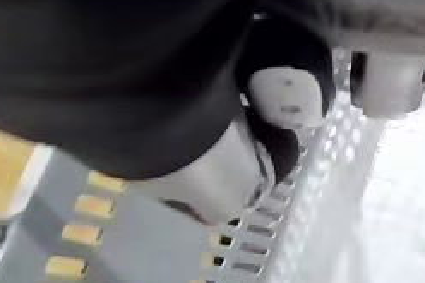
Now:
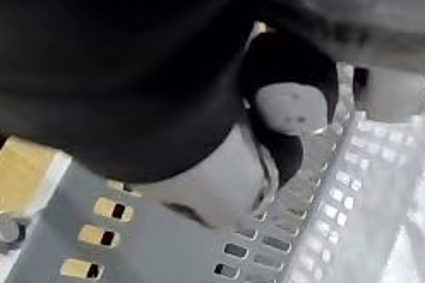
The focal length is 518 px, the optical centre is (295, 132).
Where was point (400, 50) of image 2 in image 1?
on the gripper
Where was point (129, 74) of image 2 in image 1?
on the gripper
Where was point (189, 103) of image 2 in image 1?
on the gripper
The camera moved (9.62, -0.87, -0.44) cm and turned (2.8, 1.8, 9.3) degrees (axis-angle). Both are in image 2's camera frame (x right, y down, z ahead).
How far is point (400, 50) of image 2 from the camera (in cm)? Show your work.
Same point in image 1: it moves with the camera, so can't triangulate
Estimated depth: about 7.9 cm
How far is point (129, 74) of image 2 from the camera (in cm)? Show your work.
Same point in image 1: it moves with the camera, so can't triangulate
Estimated depth: about 6.5 cm
